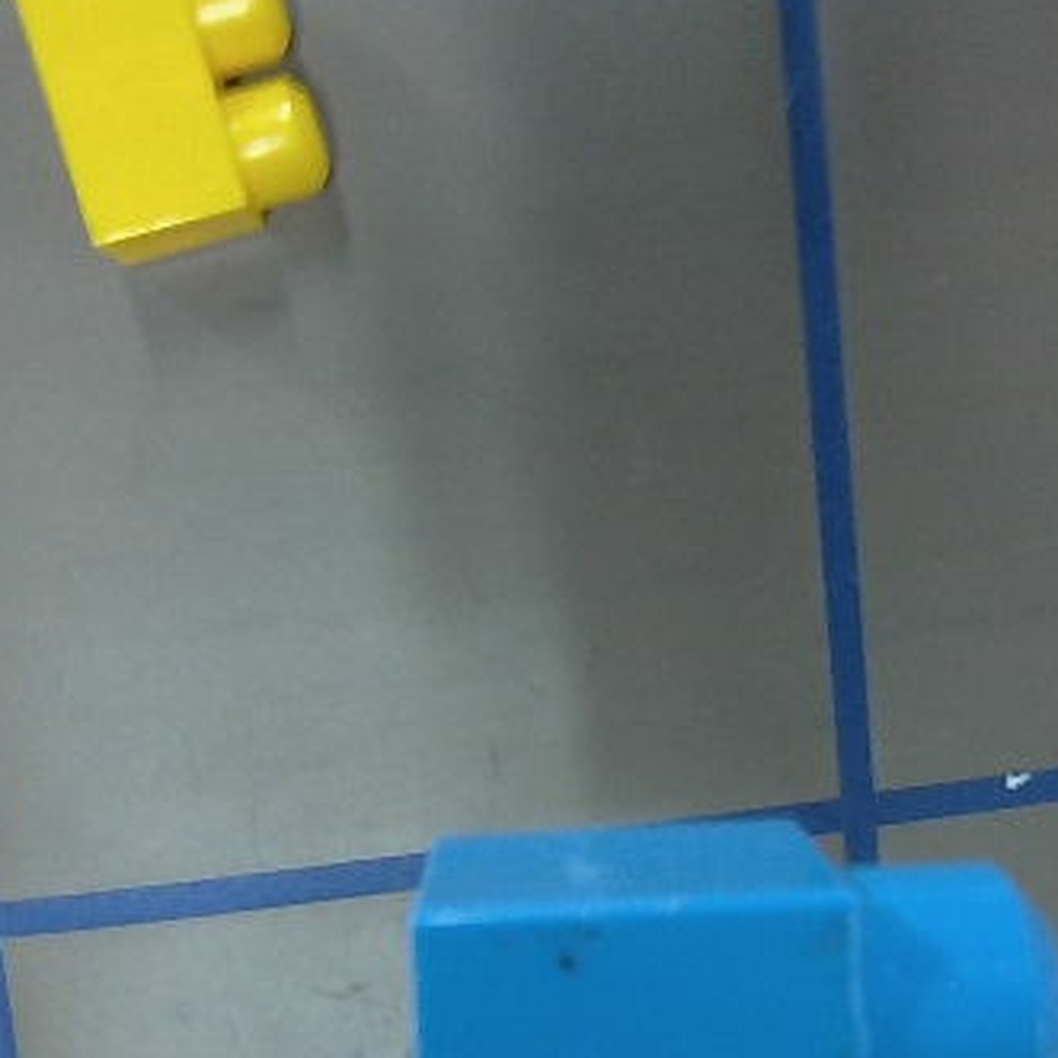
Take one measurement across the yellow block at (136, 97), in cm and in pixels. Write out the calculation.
Physical size ≈ 5.8 cm
Endpoints: (53, 123), (288, 52)
Size in pixels = √((288 - 53)² + (123 - 52)²) = 245 px
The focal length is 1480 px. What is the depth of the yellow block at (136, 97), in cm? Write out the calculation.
Depth = focal length × physical size / size in pixels = 1480 × 5.8 / 245 = 35.0 cm
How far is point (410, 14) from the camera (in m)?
0.38
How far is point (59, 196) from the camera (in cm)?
37.5
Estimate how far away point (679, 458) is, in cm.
39.8
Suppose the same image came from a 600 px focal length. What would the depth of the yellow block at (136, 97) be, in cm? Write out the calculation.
Depth = focal length × physical size / size in pixels = 600 × 5.8 / 245 = 14.2 cm
